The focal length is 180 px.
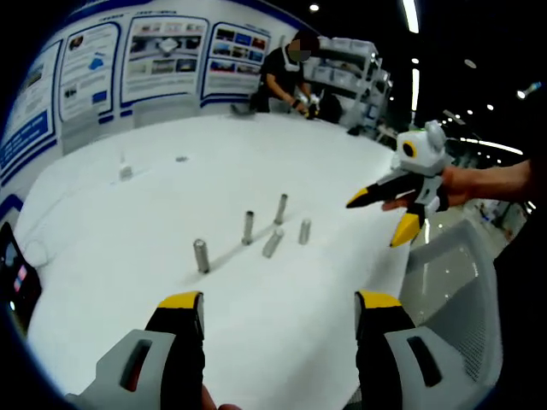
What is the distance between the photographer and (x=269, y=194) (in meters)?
0.388

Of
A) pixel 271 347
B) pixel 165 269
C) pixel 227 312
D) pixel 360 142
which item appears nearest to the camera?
pixel 271 347

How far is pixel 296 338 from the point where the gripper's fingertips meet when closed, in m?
0.106

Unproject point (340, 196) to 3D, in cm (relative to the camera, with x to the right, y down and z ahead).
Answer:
(16.3, -3.2, 44.0)

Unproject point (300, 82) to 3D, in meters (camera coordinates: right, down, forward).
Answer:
(0.217, -1.143, 1.336)

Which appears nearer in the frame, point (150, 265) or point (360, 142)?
point (150, 265)

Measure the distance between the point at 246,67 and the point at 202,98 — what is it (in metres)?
0.788

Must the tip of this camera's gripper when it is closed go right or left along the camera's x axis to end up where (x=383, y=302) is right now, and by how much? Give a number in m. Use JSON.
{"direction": "right", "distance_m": 0.057}

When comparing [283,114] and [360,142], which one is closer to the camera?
[360,142]

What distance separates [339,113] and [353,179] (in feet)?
6.580

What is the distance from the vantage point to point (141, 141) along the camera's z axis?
1.751 ft

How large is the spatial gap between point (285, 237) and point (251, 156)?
1.070ft

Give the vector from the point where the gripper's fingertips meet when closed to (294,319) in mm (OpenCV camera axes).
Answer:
(18, 73, 74)

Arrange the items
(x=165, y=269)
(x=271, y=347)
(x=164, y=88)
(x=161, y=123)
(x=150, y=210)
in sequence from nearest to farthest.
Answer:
(x=271, y=347) < (x=165, y=269) < (x=150, y=210) < (x=161, y=123) < (x=164, y=88)

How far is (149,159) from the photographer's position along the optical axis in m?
0.427

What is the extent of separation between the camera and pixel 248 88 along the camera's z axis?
218.7cm

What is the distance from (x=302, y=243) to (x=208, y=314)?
0.593ft

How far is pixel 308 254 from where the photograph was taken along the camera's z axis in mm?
277

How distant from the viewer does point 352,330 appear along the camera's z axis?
180 millimetres

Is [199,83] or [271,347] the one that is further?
[199,83]

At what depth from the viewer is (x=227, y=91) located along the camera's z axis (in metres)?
2.003

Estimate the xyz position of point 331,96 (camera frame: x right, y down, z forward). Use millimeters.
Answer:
(745, -1527, 2044)

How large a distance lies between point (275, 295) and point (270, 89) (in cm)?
149.6

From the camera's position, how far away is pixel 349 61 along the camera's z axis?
1851 mm

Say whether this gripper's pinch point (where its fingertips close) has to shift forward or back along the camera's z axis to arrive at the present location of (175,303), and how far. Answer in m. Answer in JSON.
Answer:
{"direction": "back", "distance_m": 0.037}

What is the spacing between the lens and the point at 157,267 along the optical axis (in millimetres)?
201

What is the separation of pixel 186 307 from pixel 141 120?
1.055 m
